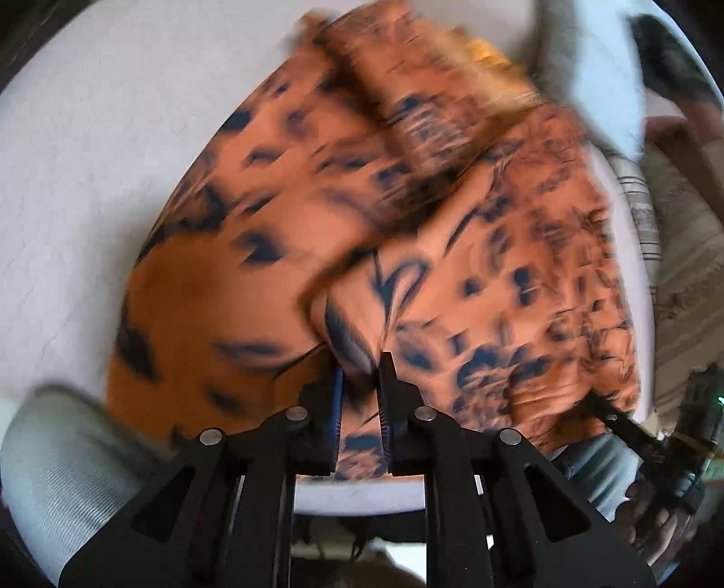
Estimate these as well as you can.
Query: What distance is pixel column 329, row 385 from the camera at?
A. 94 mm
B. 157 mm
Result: A
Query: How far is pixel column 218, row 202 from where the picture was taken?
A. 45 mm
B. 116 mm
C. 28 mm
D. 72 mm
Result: B
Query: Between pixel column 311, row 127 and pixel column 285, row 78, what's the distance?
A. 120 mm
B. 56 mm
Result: B
